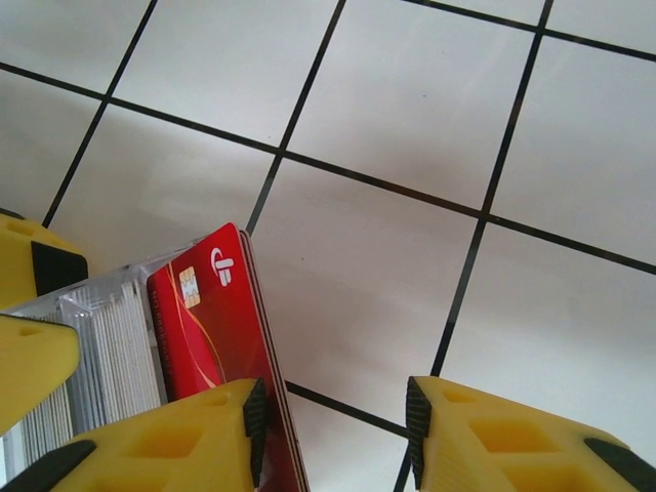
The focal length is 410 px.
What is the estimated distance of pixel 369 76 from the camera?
0.200 metres

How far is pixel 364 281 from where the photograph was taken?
18.1 cm

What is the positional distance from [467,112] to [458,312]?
95mm

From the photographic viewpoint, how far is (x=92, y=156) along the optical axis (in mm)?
205

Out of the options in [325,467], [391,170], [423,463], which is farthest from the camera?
[391,170]

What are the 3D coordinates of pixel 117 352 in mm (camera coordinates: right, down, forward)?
(-65, 31, 124)

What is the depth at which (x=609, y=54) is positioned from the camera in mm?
191

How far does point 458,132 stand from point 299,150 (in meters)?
0.076

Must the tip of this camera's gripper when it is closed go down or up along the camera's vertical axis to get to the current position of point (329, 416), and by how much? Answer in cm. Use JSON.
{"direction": "down", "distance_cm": 3.6}

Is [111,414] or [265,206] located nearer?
[111,414]

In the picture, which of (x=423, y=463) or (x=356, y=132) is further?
(x=356, y=132)

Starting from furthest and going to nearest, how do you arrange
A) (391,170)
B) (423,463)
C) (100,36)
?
(100,36) > (391,170) > (423,463)

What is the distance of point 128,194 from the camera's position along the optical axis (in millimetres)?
199

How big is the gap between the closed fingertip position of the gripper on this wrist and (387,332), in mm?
87

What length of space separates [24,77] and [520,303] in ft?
0.910

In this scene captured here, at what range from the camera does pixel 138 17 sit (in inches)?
8.60

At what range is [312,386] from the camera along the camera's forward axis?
175 mm

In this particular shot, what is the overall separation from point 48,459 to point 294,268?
0.131 metres

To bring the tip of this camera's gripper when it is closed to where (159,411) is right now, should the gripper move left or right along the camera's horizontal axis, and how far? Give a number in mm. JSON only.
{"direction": "left", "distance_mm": 33}

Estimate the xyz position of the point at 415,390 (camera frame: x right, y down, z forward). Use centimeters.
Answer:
(1.8, 2.9, 8.4)

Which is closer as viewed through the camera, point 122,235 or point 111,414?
point 111,414

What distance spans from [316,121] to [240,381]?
0.474 ft

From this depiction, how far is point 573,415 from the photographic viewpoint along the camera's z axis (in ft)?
0.537

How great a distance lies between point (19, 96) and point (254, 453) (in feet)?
0.774

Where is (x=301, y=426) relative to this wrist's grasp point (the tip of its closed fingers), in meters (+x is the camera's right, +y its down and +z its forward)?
(-0.013, 0.041, 0.079)

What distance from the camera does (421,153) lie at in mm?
190

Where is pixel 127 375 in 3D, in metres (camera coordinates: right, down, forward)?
(-0.061, 0.038, 0.122)
